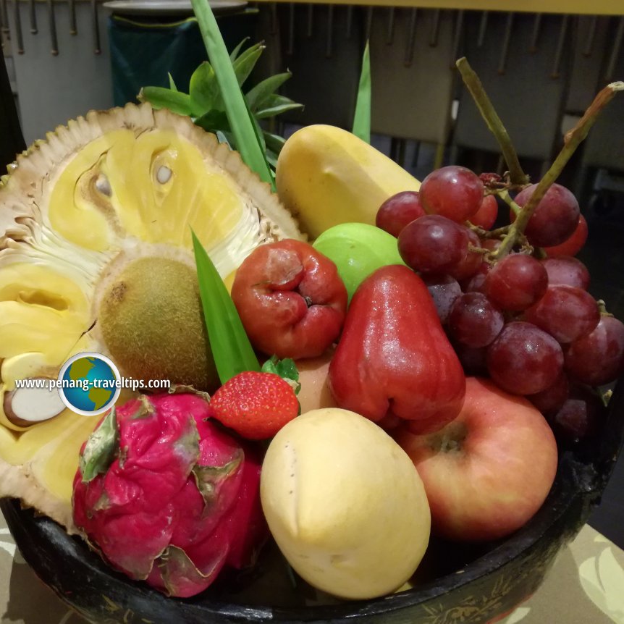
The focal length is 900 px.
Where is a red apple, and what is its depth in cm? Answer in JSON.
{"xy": [486, 465], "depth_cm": 43.4}
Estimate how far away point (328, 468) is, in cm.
38.3
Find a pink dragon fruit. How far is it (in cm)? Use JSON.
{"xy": [169, 494], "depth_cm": 40.5}
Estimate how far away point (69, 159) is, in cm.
49.6
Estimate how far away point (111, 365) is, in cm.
46.7
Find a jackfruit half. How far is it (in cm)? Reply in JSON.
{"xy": [69, 271], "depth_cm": 48.5}
